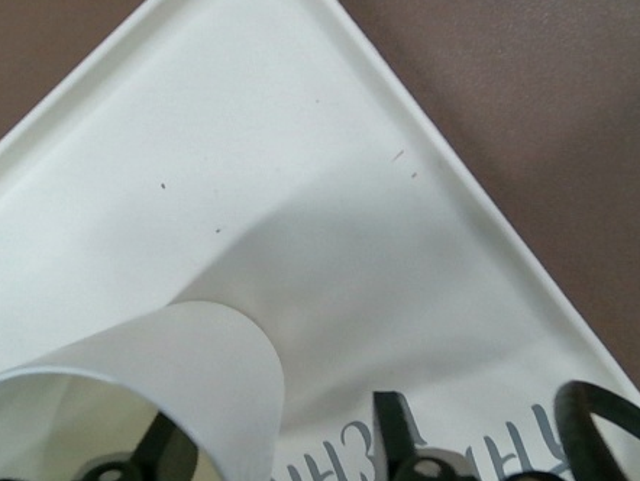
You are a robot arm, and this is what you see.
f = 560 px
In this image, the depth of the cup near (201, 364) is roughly 0.141 metres.
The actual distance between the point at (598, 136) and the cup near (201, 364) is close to 0.134 metres.
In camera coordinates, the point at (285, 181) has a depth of 0.183 metres.
